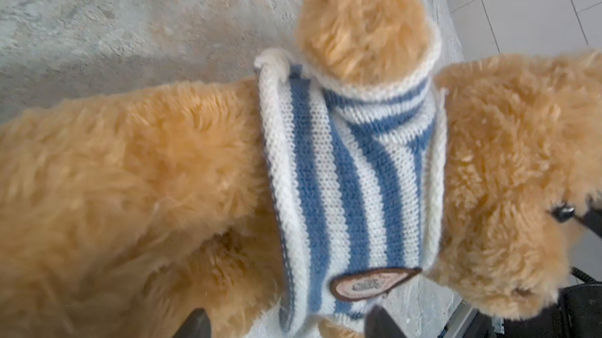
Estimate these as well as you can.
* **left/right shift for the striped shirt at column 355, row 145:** 2.3 centimeters right
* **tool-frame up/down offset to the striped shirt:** 3.5 centimeters up
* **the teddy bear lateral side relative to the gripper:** left
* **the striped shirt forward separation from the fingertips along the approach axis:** 3.4 centimeters
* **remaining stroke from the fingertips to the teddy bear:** 0.9 centimeters
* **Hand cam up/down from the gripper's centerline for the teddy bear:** up
